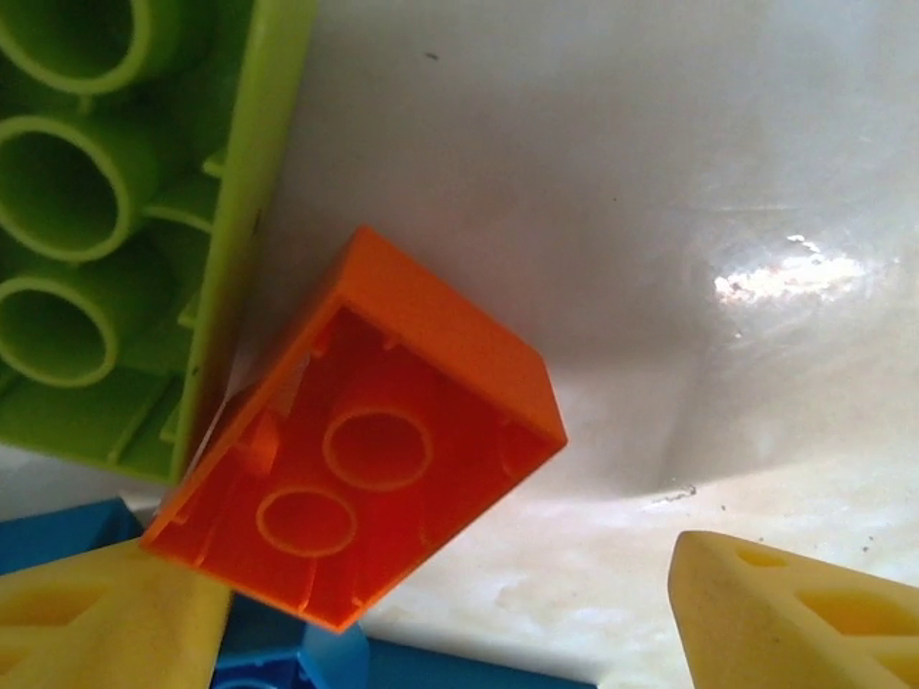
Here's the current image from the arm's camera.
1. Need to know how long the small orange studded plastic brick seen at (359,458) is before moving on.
~5.0 cm
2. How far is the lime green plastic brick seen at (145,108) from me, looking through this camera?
~6.2 cm
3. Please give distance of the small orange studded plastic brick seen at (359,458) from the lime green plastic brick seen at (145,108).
~4.7 cm
